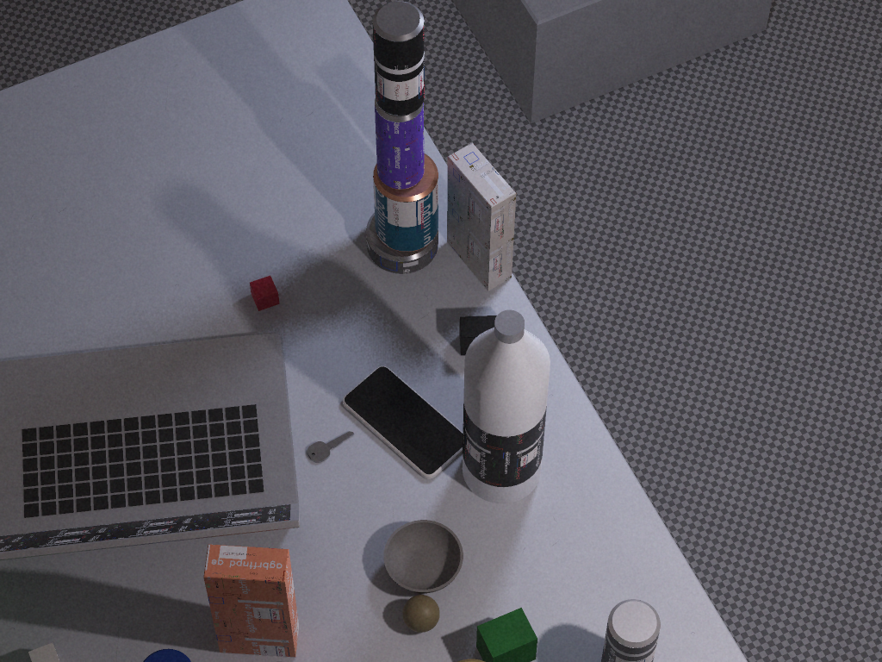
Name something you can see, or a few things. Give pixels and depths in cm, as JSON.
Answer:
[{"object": "bottle", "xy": [505, 410], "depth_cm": 222.2}, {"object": "box", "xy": [481, 216], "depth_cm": 244.1}]

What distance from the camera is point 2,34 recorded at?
363.4 cm

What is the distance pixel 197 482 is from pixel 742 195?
1.359 meters

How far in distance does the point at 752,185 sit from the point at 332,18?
3.190ft

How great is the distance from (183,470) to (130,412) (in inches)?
3.82

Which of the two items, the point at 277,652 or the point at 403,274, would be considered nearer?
the point at 277,652

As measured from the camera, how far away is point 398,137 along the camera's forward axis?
2356 mm

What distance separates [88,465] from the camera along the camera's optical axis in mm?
2412

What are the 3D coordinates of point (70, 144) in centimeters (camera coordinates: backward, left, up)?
(-265.6, 45.4, 22.8)

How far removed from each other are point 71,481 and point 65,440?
0.170 ft

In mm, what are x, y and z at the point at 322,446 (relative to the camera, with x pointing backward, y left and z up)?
(-2435, 133, -129)

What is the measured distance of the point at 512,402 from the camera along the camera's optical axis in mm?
2209

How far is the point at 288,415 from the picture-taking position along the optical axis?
2.447m

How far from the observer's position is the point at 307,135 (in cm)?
266.3

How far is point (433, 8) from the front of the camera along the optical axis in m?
3.665

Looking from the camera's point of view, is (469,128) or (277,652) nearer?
(277,652)

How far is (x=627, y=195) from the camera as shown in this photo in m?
3.466
